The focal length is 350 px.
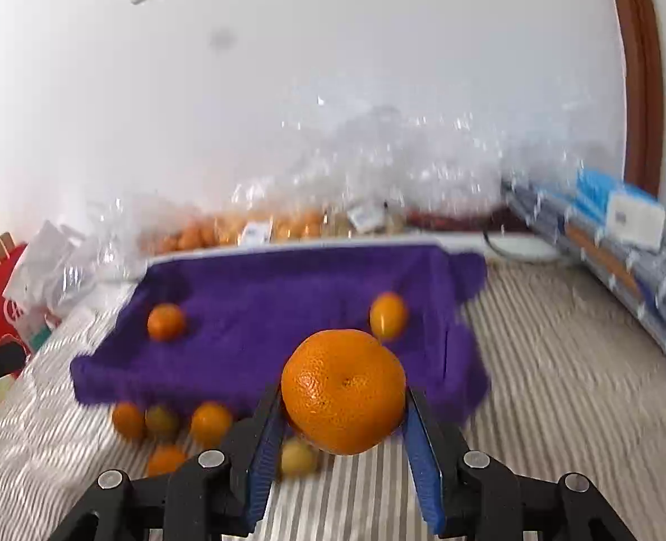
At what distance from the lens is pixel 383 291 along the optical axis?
1.094 ft

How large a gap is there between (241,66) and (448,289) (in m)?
0.452

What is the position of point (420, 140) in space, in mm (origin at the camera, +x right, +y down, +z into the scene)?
(119, -181, 444)

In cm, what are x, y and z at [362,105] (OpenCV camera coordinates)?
(4.2, -24.9, 47.8)

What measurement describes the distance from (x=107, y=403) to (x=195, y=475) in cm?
28.1

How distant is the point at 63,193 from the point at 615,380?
3.159 ft

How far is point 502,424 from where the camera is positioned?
19.6cm

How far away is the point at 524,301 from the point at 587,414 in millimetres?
142

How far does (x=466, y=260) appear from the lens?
0.334m

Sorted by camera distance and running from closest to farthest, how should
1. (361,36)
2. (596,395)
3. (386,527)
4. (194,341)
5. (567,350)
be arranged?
(386,527) < (596,395) < (567,350) < (194,341) < (361,36)

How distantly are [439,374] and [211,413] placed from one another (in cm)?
16.0

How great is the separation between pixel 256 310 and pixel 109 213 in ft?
0.823

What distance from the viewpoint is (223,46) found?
17.57 inches

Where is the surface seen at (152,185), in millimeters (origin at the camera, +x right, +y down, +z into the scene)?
(-334, -165, 570)

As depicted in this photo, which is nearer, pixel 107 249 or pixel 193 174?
pixel 107 249

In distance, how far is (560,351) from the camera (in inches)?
9.44

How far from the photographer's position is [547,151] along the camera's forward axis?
1.392ft

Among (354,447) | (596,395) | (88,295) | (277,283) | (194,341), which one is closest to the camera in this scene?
(354,447)

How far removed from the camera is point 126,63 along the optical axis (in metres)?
0.458

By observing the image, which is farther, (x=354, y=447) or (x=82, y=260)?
(x=82, y=260)

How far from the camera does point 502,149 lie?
40.9 cm

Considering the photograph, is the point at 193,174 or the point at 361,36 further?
the point at 193,174

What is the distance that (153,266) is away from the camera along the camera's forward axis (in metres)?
0.384
